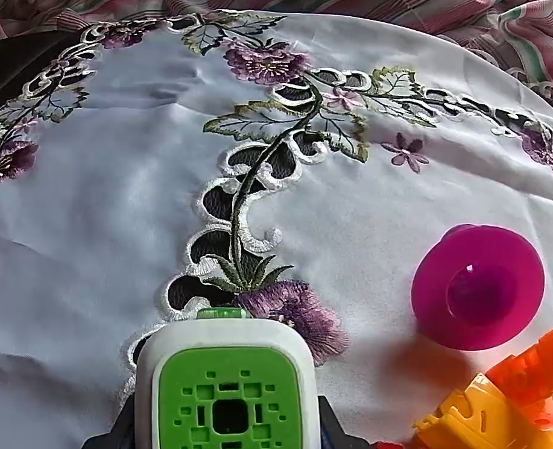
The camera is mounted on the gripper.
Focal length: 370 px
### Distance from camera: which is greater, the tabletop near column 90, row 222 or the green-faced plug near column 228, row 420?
the tabletop

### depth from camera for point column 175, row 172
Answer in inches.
approx. 7.1 inches

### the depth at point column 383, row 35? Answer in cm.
approx. 30.1 centimeters

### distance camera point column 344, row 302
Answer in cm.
approx. 14.6 centimeters

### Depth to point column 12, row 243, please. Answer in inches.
approx. 5.7 inches

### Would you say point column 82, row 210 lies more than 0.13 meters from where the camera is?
yes

